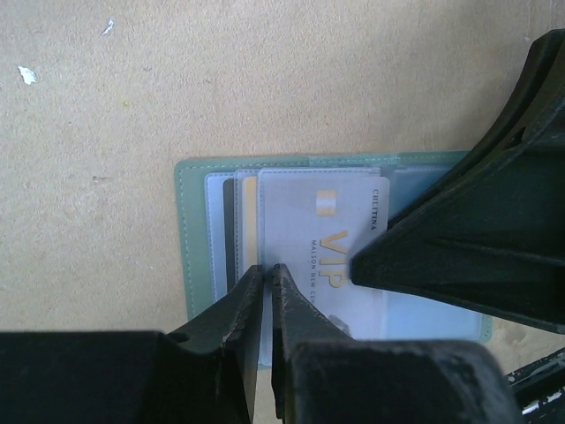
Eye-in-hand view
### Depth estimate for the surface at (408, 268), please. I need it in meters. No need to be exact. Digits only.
0.14

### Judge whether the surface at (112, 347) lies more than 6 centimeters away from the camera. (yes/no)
no

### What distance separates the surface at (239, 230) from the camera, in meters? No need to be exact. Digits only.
0.16

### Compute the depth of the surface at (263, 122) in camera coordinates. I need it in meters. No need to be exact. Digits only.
0.15

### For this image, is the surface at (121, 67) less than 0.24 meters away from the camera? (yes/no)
yes

